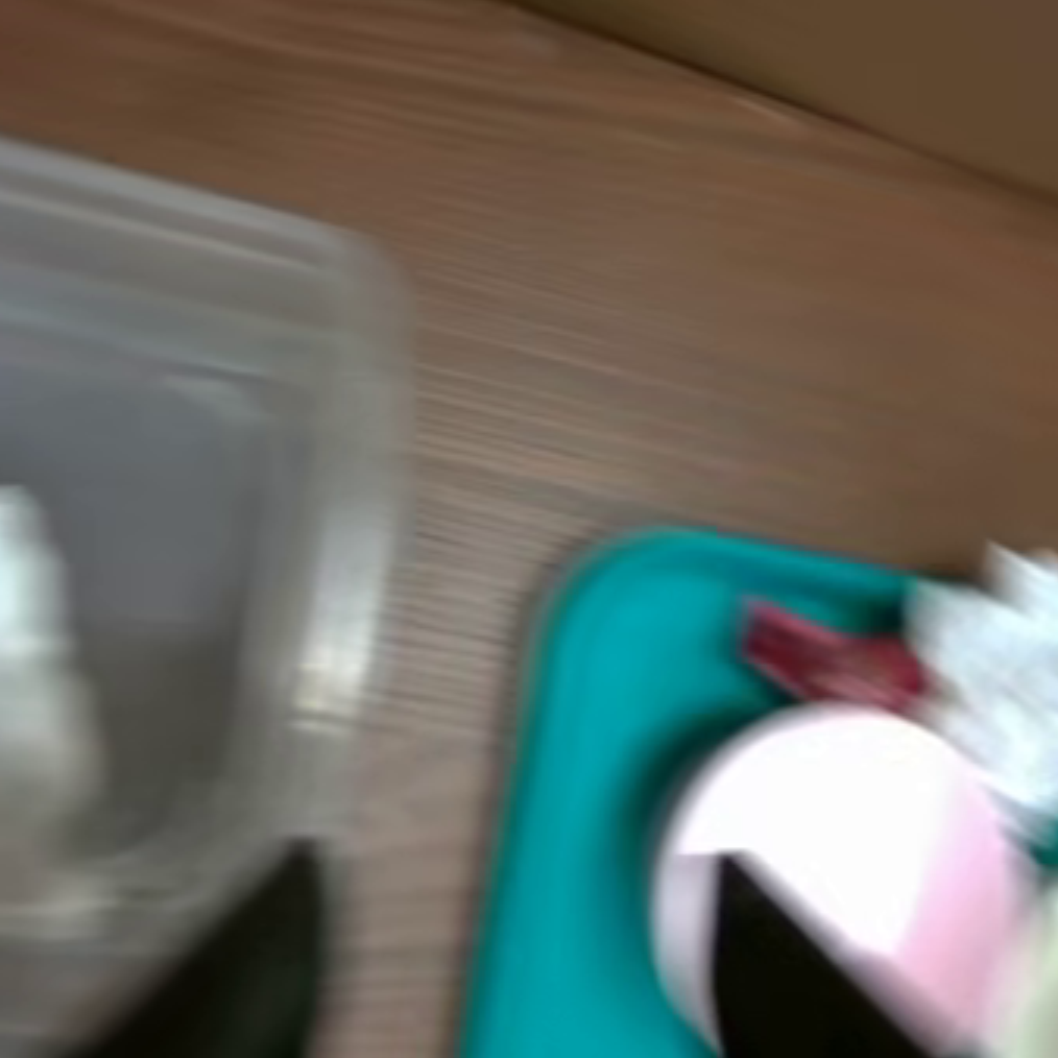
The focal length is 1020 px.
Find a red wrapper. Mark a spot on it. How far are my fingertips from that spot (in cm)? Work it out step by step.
Where the fingertips would meet: at (509, 888), depth ~ 9.5 cm
Red wrapper: at (796, 649), depth ~ 34.5 cm
Forward = object depth - fingertip depth = 34.5 - 9.5 = 25.0 cm
Right of the fingertips ~ 9.5 cm
Down from the fingertips ~ 0.7 cm
Total distance = sqrt(forward**2 + right**2 + down**2) = sqrt(25.0**2 + 9.5**2 + 0.7**2) = 26.8 cm
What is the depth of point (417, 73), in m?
0.34
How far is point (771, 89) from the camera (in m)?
0.38
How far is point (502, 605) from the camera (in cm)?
33.6
